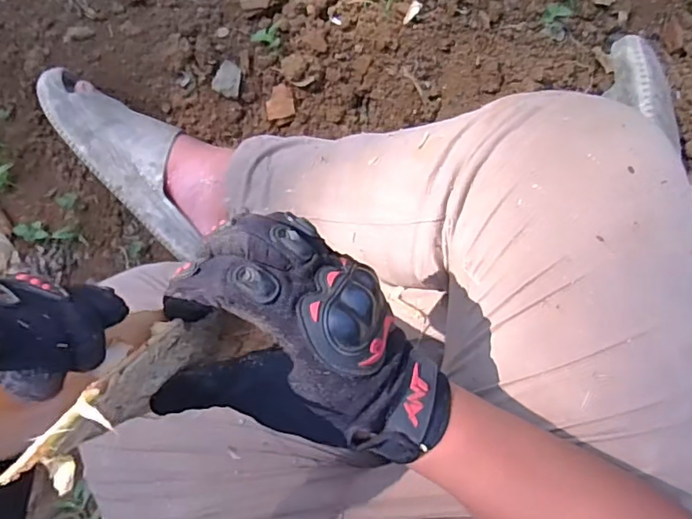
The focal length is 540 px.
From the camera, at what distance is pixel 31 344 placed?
0.669 feet

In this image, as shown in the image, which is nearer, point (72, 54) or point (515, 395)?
point (515, 395)

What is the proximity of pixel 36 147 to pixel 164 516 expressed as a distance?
0.581 metres

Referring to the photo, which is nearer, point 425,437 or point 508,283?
point 425,437

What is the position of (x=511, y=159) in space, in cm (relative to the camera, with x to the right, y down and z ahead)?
(12.4, -7.4, 38.9)

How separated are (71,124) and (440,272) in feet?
1.448

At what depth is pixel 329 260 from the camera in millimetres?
303

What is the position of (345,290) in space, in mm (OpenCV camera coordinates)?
(1, 16, 290)

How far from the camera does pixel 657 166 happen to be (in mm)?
343

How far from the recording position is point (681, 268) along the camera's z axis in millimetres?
342

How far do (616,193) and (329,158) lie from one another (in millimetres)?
288

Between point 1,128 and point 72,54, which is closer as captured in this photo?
point 72,54

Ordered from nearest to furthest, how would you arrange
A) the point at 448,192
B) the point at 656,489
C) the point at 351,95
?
the point at 656,489, the point at 448,192, the point at 351,95

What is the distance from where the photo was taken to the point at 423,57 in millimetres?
647

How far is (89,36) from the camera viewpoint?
73.3 cm

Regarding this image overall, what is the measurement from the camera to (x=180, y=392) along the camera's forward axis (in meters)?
0.313

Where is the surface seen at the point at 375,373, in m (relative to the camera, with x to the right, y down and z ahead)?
(0.018, 0.061, 0.292)

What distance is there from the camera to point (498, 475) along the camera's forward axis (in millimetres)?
313

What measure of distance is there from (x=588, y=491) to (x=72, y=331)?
291 millimetres

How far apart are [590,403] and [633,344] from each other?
0.164 ft

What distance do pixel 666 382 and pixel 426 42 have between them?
484 millimetres

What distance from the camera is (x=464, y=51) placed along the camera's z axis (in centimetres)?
63.8

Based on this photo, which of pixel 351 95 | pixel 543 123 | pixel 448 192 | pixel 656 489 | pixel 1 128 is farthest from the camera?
pixel 1 128
